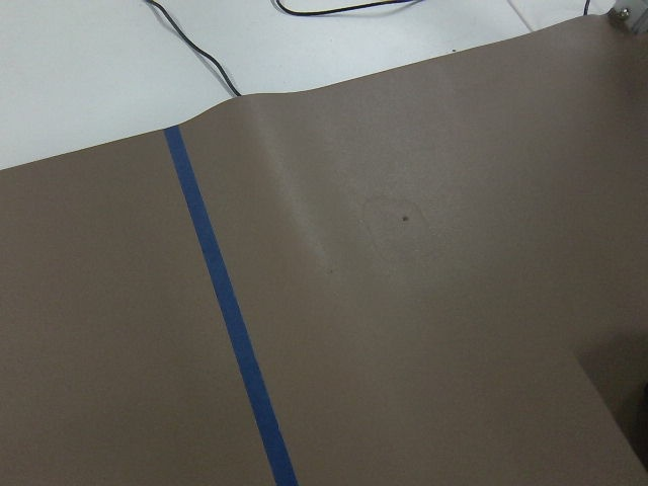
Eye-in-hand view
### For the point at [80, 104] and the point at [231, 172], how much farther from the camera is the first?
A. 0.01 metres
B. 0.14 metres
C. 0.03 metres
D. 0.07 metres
B. 0.14 metres

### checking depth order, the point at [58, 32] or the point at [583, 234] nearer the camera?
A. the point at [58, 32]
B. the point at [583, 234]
B. the point at [583, 234]

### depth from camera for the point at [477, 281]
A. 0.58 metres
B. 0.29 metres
B. 0.29 metres

